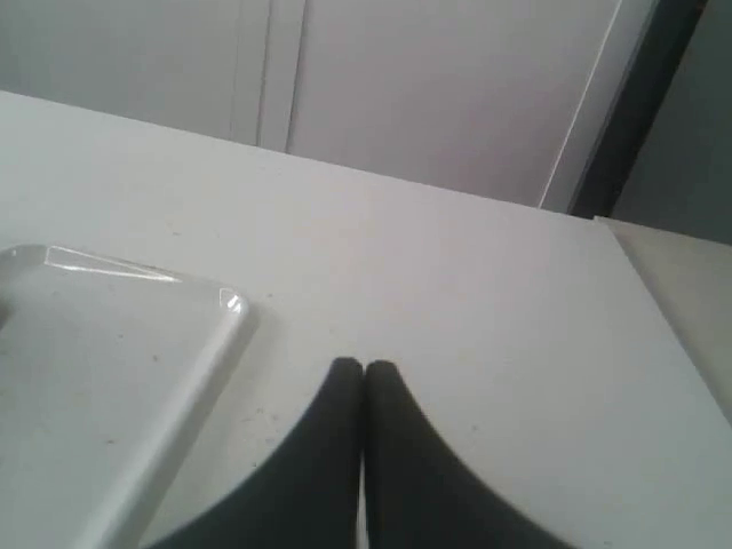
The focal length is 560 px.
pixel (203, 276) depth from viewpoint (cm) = 42.8
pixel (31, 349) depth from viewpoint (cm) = 36.4
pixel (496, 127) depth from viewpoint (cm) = 74.9
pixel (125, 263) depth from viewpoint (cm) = 42.1
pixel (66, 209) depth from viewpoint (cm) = 47.7
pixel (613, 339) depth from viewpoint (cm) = 45.0
